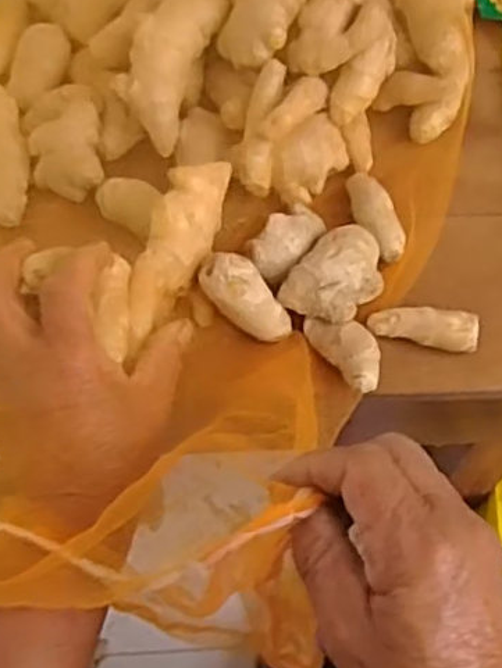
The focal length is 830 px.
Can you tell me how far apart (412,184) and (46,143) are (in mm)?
225

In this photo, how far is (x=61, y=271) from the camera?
404 millimetres

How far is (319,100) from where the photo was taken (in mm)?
513

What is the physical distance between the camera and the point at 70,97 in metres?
0.531

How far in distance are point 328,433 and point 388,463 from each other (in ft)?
0.561

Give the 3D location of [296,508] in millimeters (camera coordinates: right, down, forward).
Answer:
(18, 63, 303)

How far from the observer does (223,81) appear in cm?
53.7

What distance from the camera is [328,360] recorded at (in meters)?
0.466

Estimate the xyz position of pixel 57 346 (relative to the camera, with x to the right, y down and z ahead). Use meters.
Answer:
(-0.088, 0.005, 0.396)

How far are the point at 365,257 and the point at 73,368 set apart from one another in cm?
17.8

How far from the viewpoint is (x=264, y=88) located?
1.633ft

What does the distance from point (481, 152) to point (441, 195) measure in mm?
69

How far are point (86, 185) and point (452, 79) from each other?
243 mm

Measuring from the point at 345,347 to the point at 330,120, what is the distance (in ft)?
0.514

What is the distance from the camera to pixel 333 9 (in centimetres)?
50.3

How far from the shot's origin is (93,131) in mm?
519

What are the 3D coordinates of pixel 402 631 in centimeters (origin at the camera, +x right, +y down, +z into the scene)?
(5.0, 9.6, 26.8)

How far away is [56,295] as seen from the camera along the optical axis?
0.396 metres
